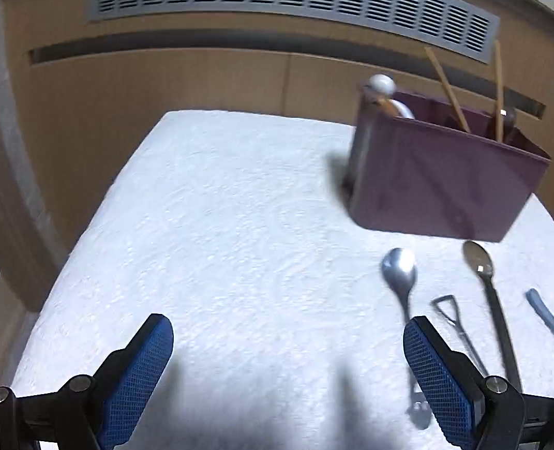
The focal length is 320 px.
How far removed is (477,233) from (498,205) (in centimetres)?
3.7

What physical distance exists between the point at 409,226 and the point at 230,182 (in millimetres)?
170

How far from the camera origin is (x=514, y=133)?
0.256 meters

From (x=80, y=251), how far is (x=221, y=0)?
0.340 meters

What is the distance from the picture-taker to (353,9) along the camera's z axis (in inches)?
13.04

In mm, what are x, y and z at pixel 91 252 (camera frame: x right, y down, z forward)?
(-143, 21, 216)

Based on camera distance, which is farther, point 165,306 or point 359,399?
point 165,306

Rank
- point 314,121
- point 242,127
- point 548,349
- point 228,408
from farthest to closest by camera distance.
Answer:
point 314,121, point 242,127, point 548,349, point 228,408

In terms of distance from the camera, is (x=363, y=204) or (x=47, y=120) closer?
(x=363, y=204)

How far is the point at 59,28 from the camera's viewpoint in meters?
0.336

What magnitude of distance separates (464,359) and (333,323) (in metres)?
0.119

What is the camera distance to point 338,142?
0.385 m

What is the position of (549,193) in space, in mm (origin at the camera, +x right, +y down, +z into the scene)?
(566, -67, 479)

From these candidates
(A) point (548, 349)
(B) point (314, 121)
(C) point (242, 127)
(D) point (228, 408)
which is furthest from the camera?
(B) point (314, 121)

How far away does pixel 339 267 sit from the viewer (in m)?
0.232

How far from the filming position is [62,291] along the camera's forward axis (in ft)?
0.609

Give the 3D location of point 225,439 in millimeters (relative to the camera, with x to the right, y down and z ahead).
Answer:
(-27, 110, 135)

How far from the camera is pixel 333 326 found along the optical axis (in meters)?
0.194

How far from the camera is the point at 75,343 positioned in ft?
0.527

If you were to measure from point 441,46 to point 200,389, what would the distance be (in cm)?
47.2

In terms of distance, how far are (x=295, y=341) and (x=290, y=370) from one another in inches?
0.77

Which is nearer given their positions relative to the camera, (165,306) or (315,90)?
(165,306)

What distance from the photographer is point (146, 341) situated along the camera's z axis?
0.297 feet
